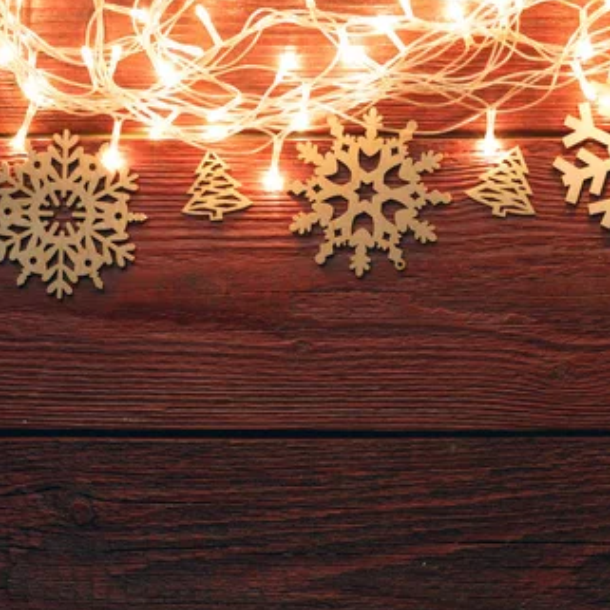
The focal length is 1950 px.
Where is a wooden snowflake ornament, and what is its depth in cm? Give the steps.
Position in the image: (63, 215)
Edges: (29, 147), (99, 287)
Size in pixels = √((99 − 29)² + (287 − 147)²) = 157 px
Actual size ≈ 6.6 cm
Distance = focal length × actual size / size in pixels = 1950 × 6.6 / 157 = 82.0 cm
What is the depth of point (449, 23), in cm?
83.1
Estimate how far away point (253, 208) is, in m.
0.819
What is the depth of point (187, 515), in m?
0.801
